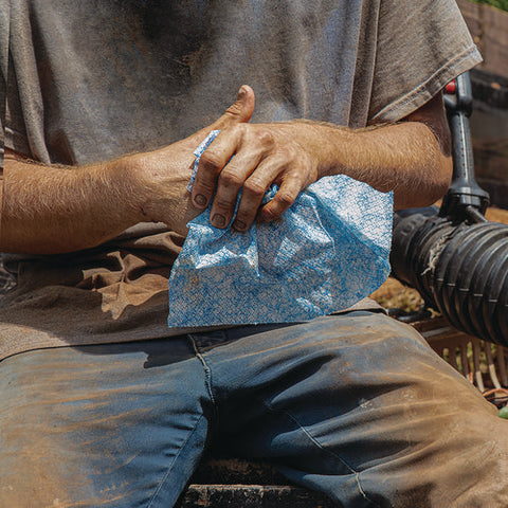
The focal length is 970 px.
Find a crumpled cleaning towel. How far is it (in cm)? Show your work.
Position in the image: (284, 258)
Edge pixels: (169, 296), (389, 224)
Span in pixels = sqrt((389 - 169)^2 + (296 - 224)^2) = 231 px
Real span: about 21.0 cm
Depth = focal length * real span / span in pixels = 970 * 21.0 / 231 = 88.2 cm
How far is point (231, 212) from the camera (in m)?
0.853
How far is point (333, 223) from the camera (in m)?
0.885
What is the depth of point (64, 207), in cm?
94.7
